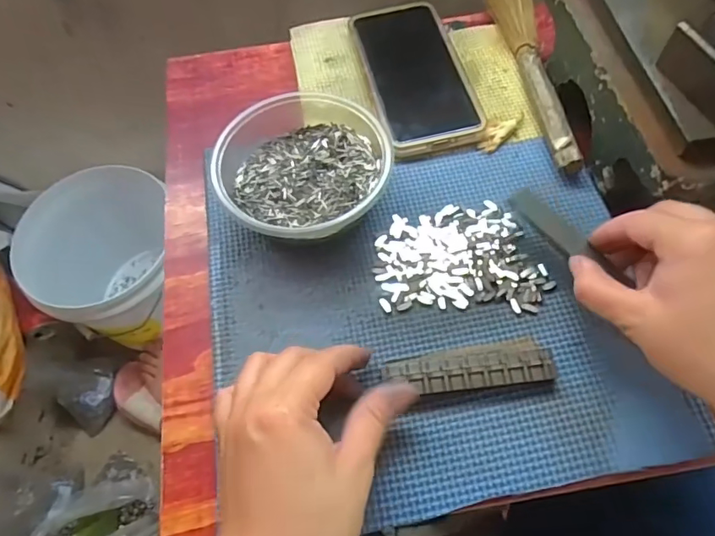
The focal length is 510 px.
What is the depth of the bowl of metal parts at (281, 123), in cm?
35.0
